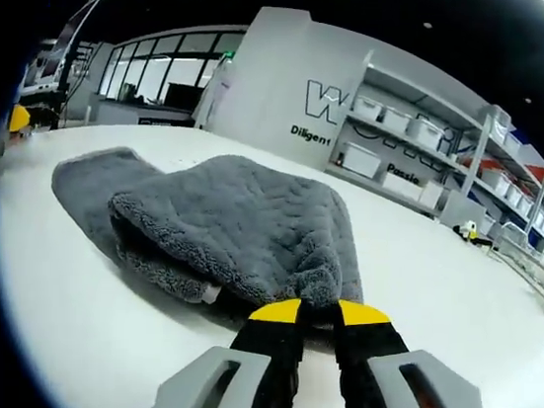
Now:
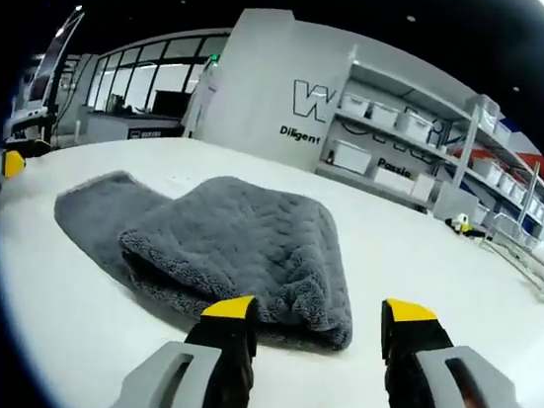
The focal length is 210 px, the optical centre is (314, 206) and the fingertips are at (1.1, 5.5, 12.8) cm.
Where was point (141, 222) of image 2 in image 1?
[136, 186]
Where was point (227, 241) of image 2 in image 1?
[230, 218]
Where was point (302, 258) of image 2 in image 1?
[315, 244]
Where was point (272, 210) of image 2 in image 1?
[283, 194]
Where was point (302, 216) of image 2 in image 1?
[315, 200]
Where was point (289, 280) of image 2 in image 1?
[300, 268]
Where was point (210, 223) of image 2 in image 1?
[212, 196]
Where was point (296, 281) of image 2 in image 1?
[308, 269]
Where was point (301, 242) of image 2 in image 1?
[315, 226]
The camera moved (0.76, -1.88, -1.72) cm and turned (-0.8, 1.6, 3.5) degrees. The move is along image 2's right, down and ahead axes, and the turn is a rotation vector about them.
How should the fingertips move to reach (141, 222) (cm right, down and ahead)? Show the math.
In image 1: (136, 186)
Lens distortion: too large to triangulate
Depth ≈ 12.3 cm
Right of the camera ≈ -13.7 cm
Down from the camera ≈ 1.3 cm
From the fingertips = (right, down, depth) - fingertips = (-13.7, 1.3, 12.3) - (1.1, 5.5, 12.8) = (-14.8, -4.2, -0.5) cm
If I closed now, would that point be between the fingertips? no
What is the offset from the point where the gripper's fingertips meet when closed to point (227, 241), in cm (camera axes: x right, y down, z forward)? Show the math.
In image 1: (230, 218)
Lens distortion: too large to triangulate
Depth ≈ 17.0 cm
Right of the camera ≈ -7.6 cm
Down from the camera ≈ 3.1 cm
From the fingertips = (right, down, depth) - fingertips = (-7.6, 3.1, 17.0) - (1.1, 5.5, 12.8) = (-8.7, -2.4, 4.2) cm
If I closed now, would that point be between the fingertips? no
